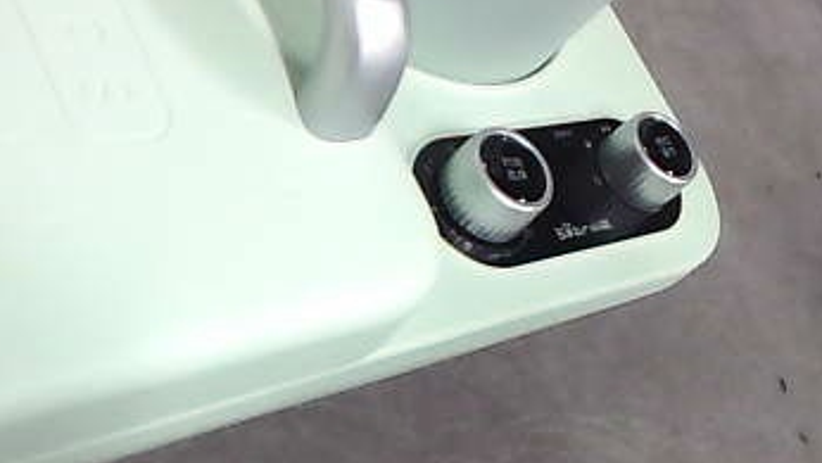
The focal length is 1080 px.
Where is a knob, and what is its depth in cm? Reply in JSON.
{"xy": [497, 176], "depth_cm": 34.2}
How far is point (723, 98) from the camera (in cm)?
59.0
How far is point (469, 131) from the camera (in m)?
0.37
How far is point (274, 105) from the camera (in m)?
0.29
